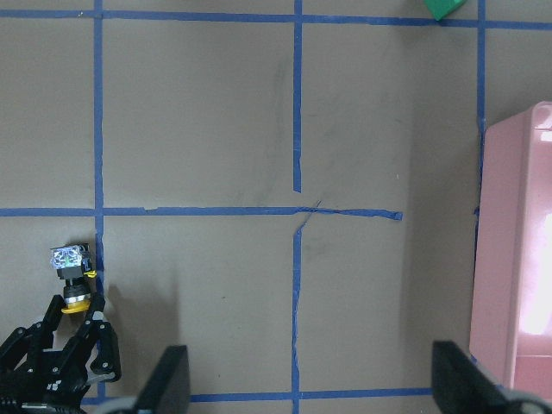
the surface at (517, 154) camera distance ... 44cm
the surface at (106, 285) depth from viewpoint ... 49cm
viewer distance to the surface at (61, 40) ... 48cm
the surface at (239, 291) z distance from camera ... 50cm
dist the surface at (61, 392) to the surface at (106, 285) ... 15cm
the surface at (324, 213) z-depth ... 50cm
the surface at (61, 392) depth from viewpoint ... 36cm
the surface at (238, 97) depth ... 49cm
